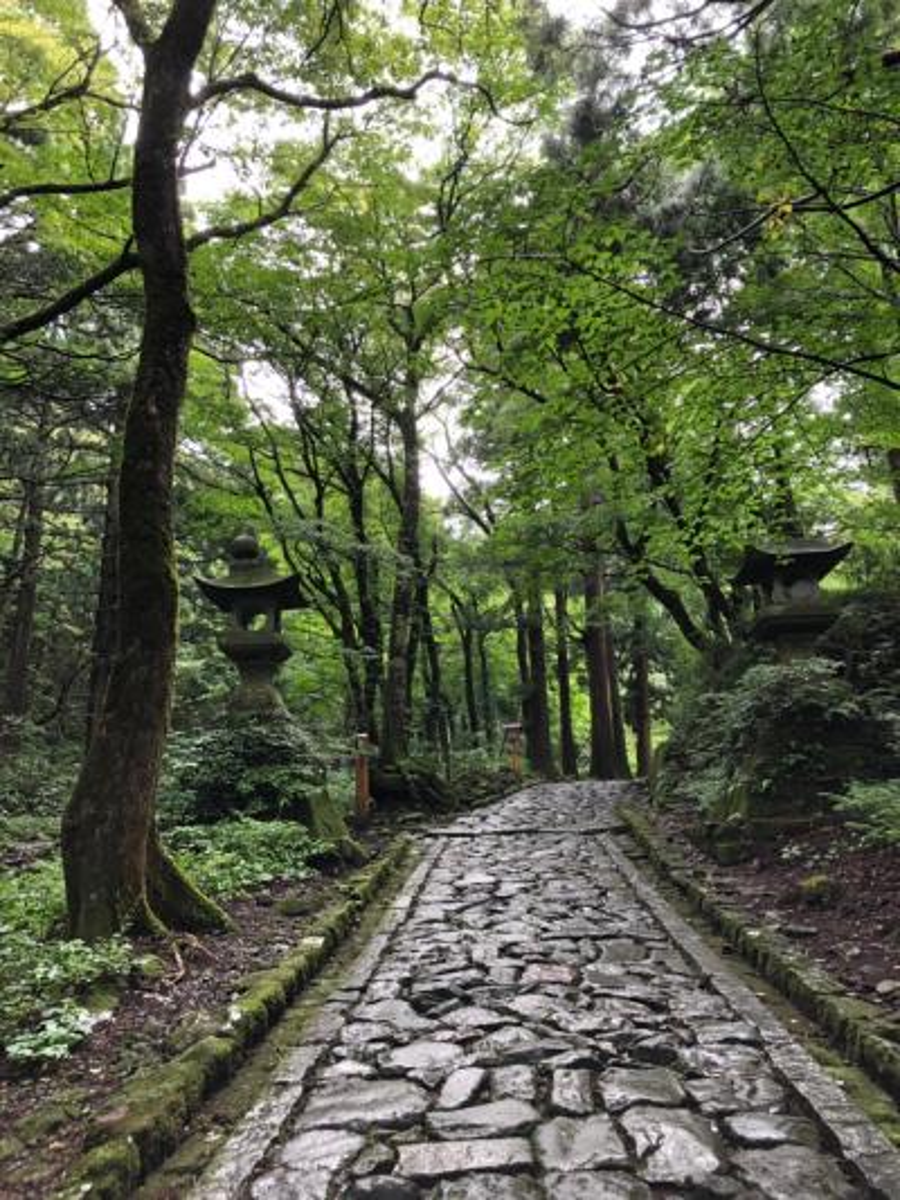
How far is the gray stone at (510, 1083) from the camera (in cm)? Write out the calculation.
Endpoints: (490, 1083), (536, 1083)
Real span ≈ 20.1 cm
Span in the image = 536 − 490 = 46 px
Focal length ≈ 790 px
Depth = focal length × real span / span in the image = 790 × 20.1 / 46 = 345.2 cm
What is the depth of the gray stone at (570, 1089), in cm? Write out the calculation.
Endpoints: (572, 1068), (572, 1115)
Real span ≈ 19.6 cm
Span in the image = 1115 − 1068 = 47 px
Depth = focal length × real span / span in the image = 790 × 19.6 / 47 = 329.4 cm
